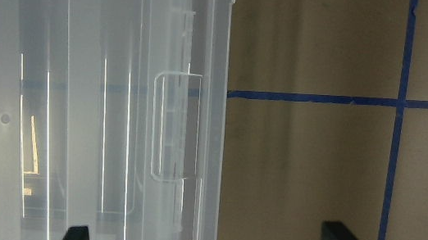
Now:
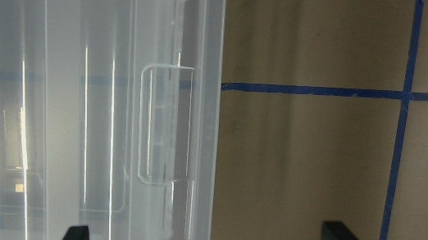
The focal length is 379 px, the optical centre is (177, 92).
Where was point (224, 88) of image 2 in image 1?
[229, 96]
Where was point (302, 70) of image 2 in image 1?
[303, 79]
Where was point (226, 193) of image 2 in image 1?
[234, 195]
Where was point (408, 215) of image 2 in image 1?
[406, 217]
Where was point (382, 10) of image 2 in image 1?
[376, 24]
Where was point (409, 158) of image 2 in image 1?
[405, 162]
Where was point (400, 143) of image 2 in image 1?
[396, 148]
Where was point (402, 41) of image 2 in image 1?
[395, 52]
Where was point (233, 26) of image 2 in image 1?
[239, 39]
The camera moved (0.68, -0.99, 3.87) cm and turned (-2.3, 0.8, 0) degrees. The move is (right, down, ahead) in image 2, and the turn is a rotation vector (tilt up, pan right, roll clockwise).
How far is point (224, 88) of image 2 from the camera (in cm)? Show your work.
Match in image 1: (229, 96)
Lens distortion: small
Without the rotation = (229, 96) rotated by (2.3, -0.8, 0) degrees = (224, 81)
Disparity in y = 81 - 88 = -7 px, too small to triangulate
Depth by eye ≈ 44.7 cm
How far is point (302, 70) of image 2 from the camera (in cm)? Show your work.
Match in image 1: (303, 79)
Lens distortion: small
Without the rotation = (303, 79) rotated by (2.3, -0.8, 0) degrees = (297, 64)
Disparity in y = 64 - 70 = -6 px, too small to triangulate
Depth by eye ≈ 44.4 cm
